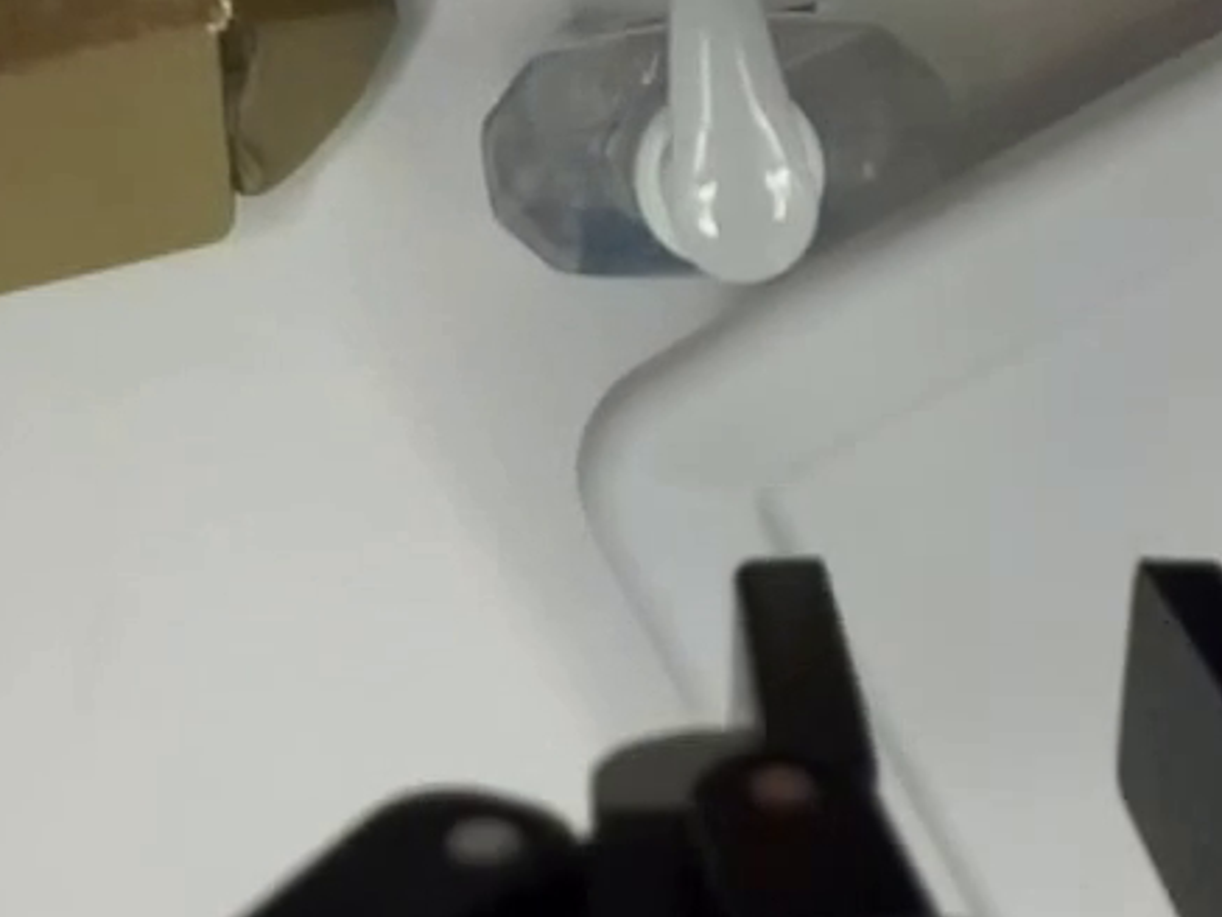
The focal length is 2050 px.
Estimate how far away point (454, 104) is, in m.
0.424
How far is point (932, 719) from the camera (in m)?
0.322
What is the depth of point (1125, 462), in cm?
31.3
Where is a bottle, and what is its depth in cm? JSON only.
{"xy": [731, 143], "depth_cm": 25.0}
